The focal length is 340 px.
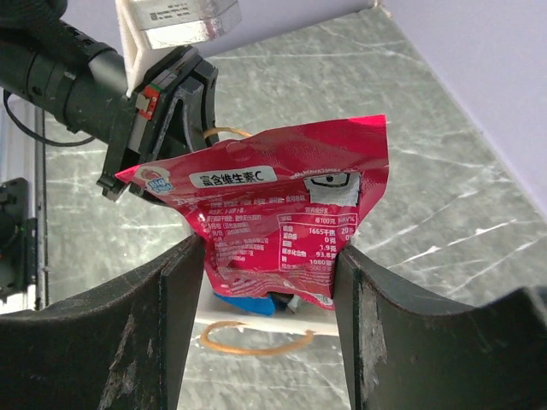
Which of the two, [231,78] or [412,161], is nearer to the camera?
[412,161]

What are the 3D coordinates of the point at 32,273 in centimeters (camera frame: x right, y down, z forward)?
(-36.9, 10.6, 49.5)

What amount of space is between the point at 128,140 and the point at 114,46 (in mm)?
538

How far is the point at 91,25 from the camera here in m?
0.58

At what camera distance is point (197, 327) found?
44.3cm

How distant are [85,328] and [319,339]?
408 millimetres

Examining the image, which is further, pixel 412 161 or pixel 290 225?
pixel 412 161

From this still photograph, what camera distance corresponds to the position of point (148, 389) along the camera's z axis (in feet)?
0.28

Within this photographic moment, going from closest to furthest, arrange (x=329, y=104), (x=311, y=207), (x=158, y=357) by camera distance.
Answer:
(x=158, y=357) → (x=311, y=207) → (x=329, y=104)

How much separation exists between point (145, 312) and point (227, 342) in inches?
15.06

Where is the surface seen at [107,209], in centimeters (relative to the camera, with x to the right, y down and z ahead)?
(-27.6, 1.1, 53.5)

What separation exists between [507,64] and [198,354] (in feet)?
1.87

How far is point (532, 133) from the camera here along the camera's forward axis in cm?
45.6

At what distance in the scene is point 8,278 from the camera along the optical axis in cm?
48.6

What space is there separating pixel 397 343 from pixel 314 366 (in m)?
0.39

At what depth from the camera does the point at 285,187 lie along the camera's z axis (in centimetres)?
11.7

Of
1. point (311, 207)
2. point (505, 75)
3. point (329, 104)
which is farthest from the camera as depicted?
point (329, 104)

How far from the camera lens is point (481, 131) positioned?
0.54m

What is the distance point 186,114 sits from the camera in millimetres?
202

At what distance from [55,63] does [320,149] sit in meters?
0.18

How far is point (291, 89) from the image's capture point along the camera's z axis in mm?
612

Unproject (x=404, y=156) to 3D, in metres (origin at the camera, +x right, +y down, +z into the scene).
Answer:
(0.198, -0.073, 0.532)

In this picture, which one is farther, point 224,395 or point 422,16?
point 422,16
